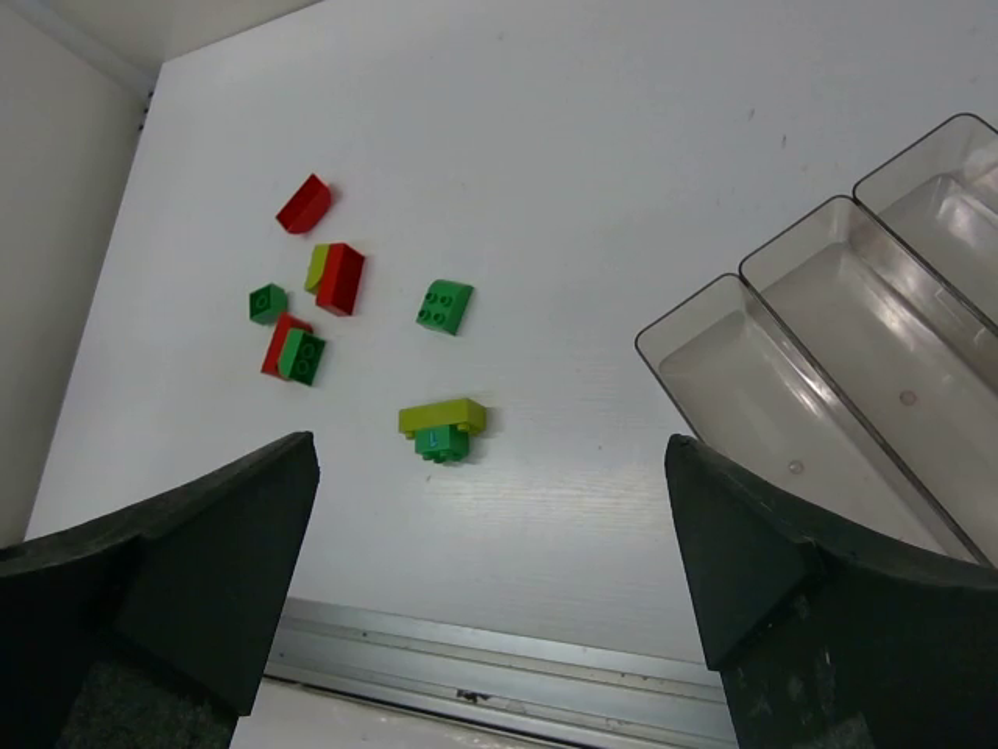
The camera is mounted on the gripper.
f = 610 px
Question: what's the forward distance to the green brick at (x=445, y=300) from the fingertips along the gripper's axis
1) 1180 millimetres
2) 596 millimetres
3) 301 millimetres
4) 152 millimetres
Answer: 3

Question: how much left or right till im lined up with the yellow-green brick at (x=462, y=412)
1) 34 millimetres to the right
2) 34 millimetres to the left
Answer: 2

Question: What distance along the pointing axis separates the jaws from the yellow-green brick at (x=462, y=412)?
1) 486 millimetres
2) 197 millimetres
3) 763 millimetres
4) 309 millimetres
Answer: 2

